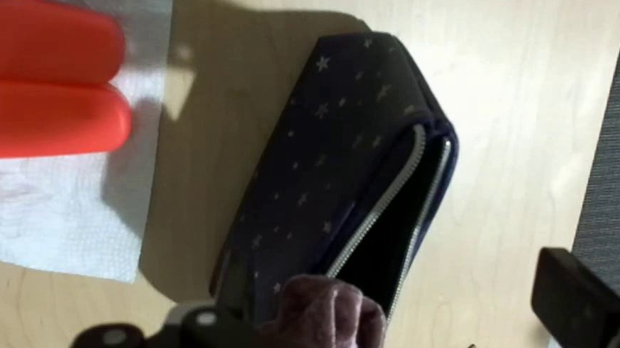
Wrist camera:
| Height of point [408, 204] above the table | 12 cm |
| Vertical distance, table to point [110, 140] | 2 cm |
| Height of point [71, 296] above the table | 0 cm |
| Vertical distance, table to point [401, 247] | 13 cm |
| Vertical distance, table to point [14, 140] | 2 cm |
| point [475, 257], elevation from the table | 0 cm |
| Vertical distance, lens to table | 29 cm |
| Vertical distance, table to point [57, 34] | 2 cm |
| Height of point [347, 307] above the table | 15 cm |
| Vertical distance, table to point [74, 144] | 2 cm |
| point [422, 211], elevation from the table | 12 cm |
